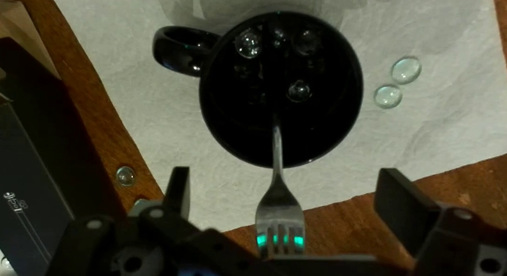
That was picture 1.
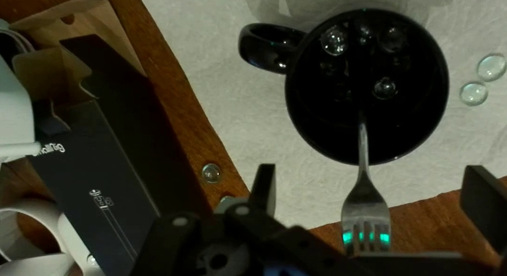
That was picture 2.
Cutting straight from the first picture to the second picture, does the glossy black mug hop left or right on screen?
right

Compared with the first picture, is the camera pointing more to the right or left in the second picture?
left

